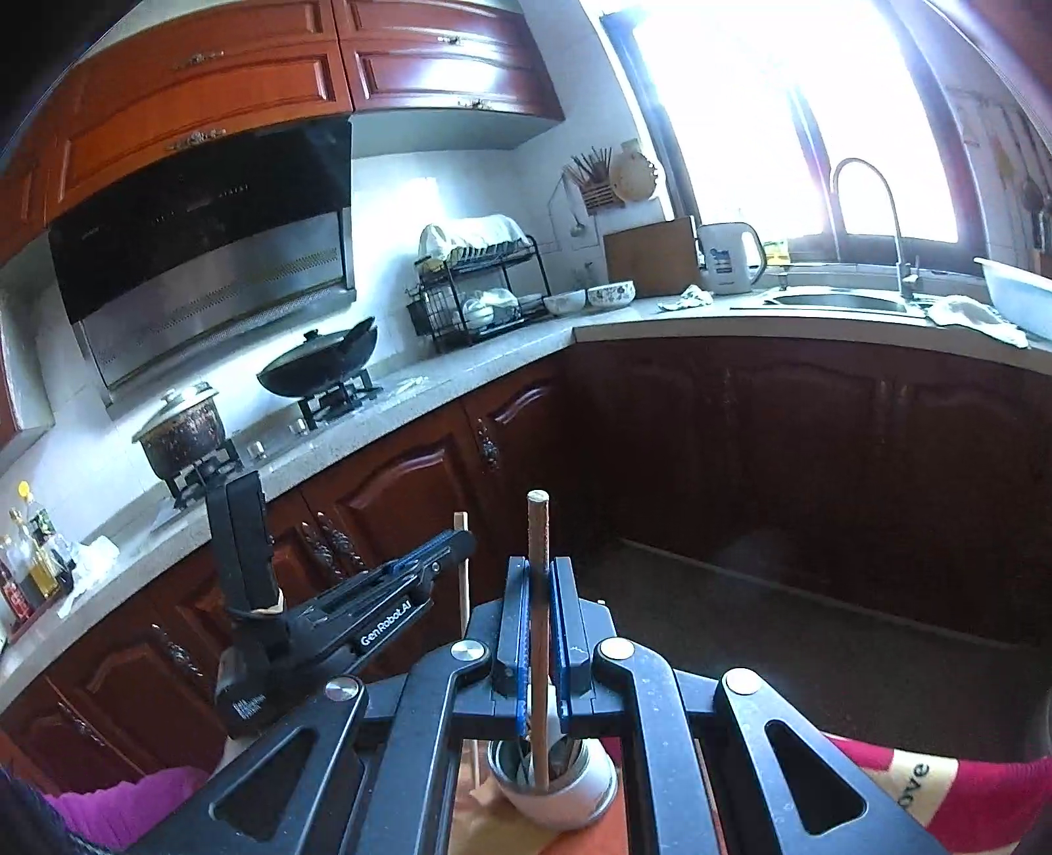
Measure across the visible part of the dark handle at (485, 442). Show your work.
Actual span ≈ 12.9 cm
Opposite edges: (476, 420), (497, 469)
Apparent span = √((497 − 476)² + (469 − 420)²) = 53 px
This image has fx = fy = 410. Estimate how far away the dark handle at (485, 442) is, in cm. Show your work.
Depth = focal length × actual span / apparent span = 410 × 12.9 / 53 = 99.8 cm
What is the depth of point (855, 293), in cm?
71.9
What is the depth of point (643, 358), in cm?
94.4
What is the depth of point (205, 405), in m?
0.654
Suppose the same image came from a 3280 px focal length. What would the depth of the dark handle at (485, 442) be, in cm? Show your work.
Depth = focal length × actual span / apparent span = 3280 × 12.9 / 53 = 798.3 cm
